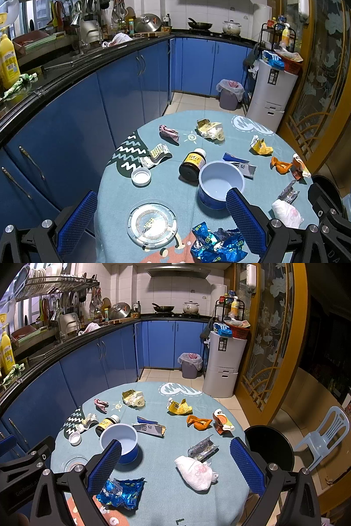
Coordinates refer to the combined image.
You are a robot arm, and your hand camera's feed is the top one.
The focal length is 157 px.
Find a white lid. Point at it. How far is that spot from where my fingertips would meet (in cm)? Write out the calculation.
Where the fingertips would meet: pixel (160, 188), depth ~ 13.1 cm
White lid: pixel (141, 176), depth ~ 31.7 cm
Forward = object depth - fingertip depth = 31.7 - 13.1 = 18.6 cm
Right of the fingertips ~ -4.1 cm
Down from the fingertips ~ 2.4 cm
Total distance = sqrt(forward**2 + right**2 + down**2) = sqrt(18.6**2 + (-4.1)**2 + 2.4**2) = 19.2 cm
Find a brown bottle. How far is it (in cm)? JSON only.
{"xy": [192, 164], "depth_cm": 28.7}
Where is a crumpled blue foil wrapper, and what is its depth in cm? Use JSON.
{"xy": [217, 245], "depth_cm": 19.6}
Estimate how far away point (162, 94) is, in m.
1.378
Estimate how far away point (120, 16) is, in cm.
111.7
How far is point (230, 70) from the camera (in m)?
1.519
